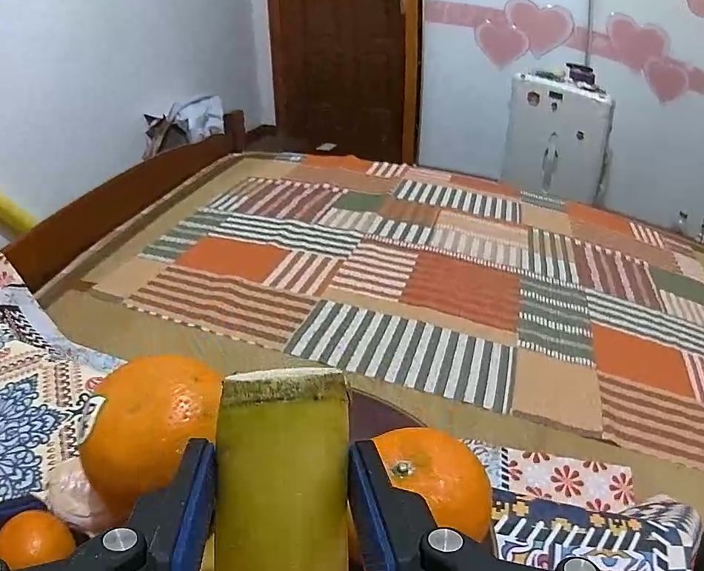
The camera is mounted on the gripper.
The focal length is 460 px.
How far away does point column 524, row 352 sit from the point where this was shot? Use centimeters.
about 58.8 centimeters
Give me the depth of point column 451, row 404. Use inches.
about 19.8 inches
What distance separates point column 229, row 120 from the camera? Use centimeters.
about 122.2 centimeters
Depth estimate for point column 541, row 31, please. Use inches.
about 60.4 inches
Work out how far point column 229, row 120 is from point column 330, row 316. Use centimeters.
about 84.2 centimeters
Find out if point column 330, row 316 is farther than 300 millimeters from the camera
yes
